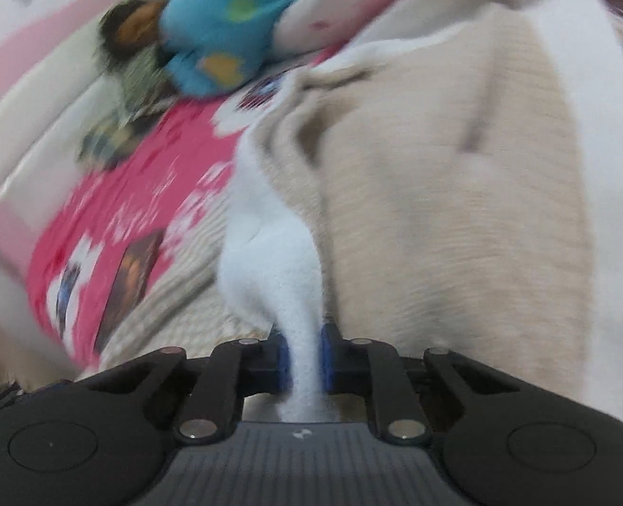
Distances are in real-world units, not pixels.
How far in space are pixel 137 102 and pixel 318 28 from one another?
0.558 metres

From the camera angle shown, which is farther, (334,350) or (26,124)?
(26,124)

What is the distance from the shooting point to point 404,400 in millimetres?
68

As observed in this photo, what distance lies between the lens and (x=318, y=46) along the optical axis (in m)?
0.438

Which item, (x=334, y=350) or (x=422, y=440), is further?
(x=334, y=350)

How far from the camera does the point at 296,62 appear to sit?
49.4 cm

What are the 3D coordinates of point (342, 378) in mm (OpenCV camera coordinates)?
(8, 33, 90)

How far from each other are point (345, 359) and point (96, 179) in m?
0.900

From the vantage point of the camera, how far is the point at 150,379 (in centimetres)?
7.1

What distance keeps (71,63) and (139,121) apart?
15.13 inches

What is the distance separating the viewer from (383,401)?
6.8 centimetres

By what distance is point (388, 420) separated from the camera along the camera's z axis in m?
0.062

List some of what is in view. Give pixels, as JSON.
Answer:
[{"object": "beige knit", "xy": [438, 188]}]

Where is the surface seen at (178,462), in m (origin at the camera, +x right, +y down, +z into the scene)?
(-0.022, 0.035, 0.048)

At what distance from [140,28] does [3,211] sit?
613 mm

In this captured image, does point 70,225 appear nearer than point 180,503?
No

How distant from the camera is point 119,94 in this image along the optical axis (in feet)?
2.496

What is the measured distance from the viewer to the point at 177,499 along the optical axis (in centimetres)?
4.1
